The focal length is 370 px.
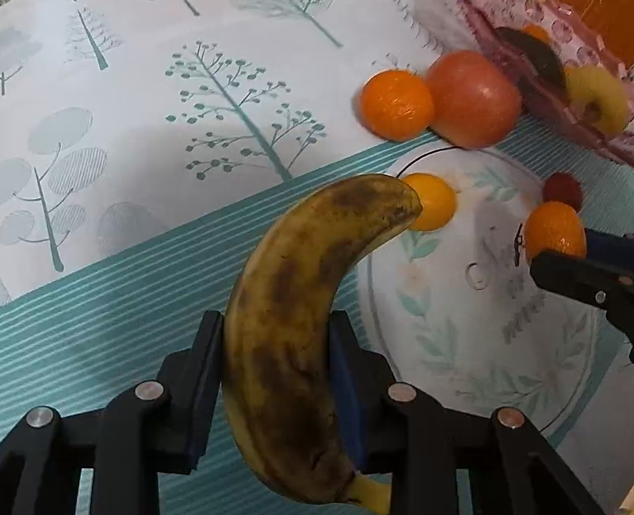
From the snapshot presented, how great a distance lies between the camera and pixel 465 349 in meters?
0.186

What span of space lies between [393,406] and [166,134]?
179 millimetres

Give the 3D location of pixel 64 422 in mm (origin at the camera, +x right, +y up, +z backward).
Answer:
(-57, -40, -65)

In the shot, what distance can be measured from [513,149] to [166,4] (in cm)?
29.9

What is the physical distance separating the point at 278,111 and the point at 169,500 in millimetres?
216

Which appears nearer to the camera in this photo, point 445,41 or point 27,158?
point 27,158

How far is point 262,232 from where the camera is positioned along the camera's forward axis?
0.590 ft

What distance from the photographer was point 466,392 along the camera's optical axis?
0.178m

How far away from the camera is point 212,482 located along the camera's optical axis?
0.446ft

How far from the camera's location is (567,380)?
197 millimetres

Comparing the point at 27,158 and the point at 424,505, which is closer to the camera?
the point at 424,505

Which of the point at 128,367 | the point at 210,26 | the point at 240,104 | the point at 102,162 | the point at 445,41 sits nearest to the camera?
the point at 128,367

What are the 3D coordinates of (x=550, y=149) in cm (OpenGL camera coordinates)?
(20.9, 8.8, -26.9)

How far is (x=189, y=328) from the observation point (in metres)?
0.156

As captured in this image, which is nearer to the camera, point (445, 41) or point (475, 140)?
point (475, 140)

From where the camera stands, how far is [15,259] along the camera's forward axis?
5.55 inches

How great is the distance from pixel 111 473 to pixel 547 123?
1.077ft

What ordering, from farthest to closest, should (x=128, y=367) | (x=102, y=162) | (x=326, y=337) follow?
(x=102, y=162) → (x=128, y=367) → (x=326, y=337)

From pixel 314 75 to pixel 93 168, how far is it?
153mm

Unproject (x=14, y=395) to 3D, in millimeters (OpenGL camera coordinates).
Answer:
(-138, -70, -121)

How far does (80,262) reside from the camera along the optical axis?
0.151 metres

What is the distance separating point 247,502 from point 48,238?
0.160 metres

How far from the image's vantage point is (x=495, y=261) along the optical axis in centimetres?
21.0
